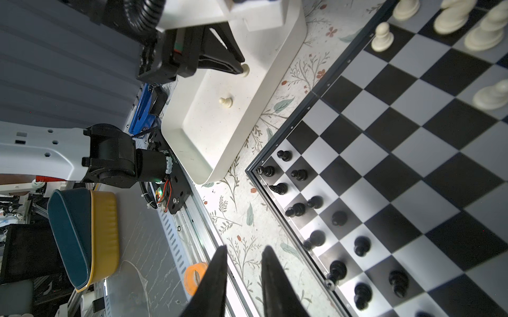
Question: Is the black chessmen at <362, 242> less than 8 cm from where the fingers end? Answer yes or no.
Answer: no

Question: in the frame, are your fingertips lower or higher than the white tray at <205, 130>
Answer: lower

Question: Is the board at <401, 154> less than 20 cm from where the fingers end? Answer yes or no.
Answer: yes

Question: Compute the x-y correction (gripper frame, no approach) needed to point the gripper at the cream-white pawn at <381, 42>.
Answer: right 12.6 cm, then up 10.0 cm

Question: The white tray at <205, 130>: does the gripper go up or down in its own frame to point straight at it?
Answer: down

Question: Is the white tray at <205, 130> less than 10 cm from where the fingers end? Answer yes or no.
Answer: no

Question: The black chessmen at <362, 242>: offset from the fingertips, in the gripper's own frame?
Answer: right 10.4 cm, then down 4.6 cm, then forward 4.3 cm

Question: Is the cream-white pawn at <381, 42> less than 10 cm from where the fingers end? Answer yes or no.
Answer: no

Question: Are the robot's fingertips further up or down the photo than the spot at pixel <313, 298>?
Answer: up

